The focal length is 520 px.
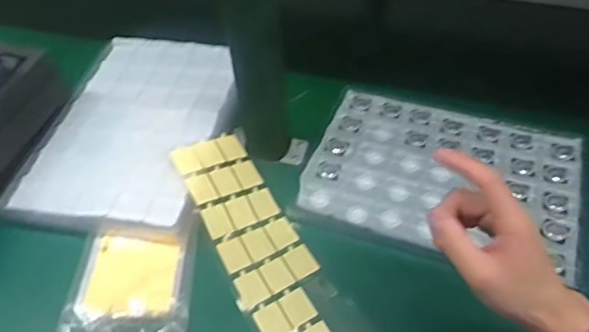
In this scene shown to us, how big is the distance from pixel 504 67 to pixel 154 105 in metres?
1.239

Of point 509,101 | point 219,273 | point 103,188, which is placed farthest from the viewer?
point 509,101

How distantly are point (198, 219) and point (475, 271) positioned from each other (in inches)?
12.13

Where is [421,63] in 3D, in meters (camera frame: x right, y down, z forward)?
(0.454, -0.367, 1.849)

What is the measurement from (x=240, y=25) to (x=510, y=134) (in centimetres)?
37.3

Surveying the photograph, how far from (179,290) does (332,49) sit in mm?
1672

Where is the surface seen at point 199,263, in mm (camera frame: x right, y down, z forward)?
(-99, 102, 554)

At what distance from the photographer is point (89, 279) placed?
54.5 cm

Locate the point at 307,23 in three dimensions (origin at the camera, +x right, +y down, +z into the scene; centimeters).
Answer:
(4.9, -55.4, 202.3)

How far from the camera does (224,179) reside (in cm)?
60.5

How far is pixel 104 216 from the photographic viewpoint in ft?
1.902

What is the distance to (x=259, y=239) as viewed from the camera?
1.895 feet

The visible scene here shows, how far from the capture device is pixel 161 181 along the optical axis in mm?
605

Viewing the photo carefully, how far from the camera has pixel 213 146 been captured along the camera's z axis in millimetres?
623

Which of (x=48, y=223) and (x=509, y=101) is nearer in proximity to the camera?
(x=48, y=223)

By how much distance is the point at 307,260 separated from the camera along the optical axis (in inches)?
22.05

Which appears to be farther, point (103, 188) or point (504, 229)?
point (103, 188)

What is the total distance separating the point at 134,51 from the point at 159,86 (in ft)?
0.329

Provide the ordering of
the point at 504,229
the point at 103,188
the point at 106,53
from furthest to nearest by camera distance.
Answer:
the point at 106,53
the point at 103,188
the point at 504,229

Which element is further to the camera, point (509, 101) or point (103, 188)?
point (509, 101)

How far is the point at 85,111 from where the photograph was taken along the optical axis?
69.5 centimetres

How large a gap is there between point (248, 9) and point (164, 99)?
0.823 feet

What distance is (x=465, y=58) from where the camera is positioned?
1.661 metres
